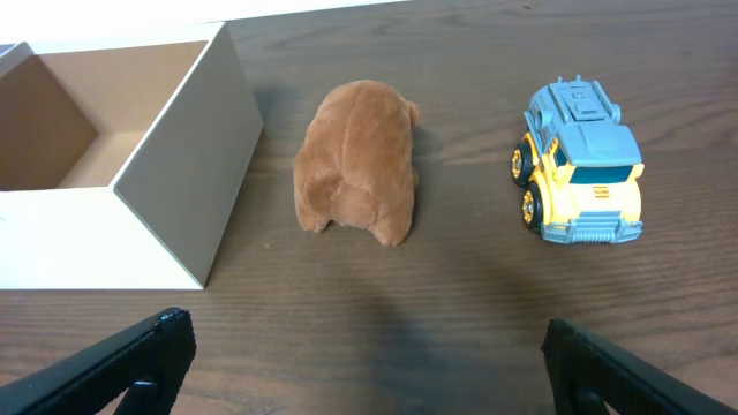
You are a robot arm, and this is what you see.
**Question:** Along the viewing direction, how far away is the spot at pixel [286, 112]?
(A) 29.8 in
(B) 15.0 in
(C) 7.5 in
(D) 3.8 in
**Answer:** (B) 15.0 in

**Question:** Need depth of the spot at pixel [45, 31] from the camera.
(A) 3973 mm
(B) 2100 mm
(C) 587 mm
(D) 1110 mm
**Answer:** (C) 587 mm

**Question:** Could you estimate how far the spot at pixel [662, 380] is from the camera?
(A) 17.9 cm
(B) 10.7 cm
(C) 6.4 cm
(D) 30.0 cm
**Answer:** (C) 6.4 cm

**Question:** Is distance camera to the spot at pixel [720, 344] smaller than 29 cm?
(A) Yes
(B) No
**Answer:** (A) Yes

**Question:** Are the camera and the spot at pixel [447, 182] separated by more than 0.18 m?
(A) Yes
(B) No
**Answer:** (A) Yes

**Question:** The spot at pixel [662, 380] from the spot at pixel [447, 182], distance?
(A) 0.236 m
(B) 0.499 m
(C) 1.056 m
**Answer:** (A) 0.236 m

